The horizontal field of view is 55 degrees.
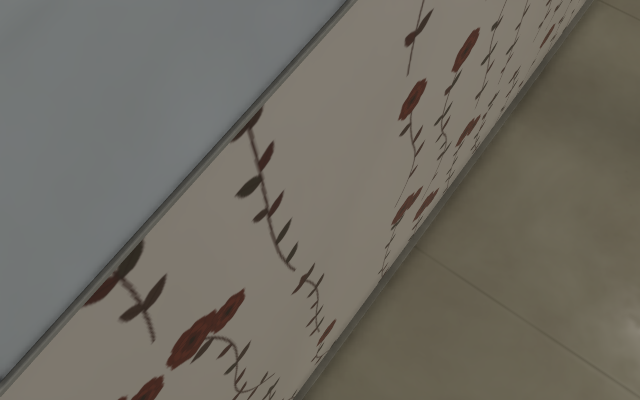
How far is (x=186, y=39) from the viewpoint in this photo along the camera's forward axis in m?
0.197

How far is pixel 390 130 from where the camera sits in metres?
0.474

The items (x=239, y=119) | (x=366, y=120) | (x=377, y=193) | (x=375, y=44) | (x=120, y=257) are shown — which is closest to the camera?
(x=120, y=257)

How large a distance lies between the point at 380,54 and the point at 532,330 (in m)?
0.669

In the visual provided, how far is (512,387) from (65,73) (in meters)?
0.840

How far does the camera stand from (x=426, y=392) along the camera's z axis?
87.1 centimetres

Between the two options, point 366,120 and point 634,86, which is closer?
point 366,120

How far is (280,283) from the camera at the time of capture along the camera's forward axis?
0.459 m

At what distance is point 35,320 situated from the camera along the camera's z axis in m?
0.216

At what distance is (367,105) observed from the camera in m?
0.390

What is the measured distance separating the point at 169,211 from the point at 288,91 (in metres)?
0.078

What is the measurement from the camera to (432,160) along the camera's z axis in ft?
2.338

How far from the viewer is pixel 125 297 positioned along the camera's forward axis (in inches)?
10.29

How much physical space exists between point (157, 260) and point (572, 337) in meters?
0.783

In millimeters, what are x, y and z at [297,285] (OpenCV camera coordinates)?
(-19, 71, 507)

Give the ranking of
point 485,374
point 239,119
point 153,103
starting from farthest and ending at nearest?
1. point 485,374
2. point 239,119
3. point 153,103

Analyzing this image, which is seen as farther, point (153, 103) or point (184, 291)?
point (184, 291)

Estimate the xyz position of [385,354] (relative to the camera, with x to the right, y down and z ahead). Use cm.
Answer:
(9.6, 22.7, 89.5)

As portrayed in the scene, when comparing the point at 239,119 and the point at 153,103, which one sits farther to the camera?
the point at 239,119

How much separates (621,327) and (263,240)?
2.380 ft

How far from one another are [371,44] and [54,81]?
0.207m

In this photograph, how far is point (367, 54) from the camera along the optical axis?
33.8 centimetres

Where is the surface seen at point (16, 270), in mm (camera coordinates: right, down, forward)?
(-95, 22, 191)
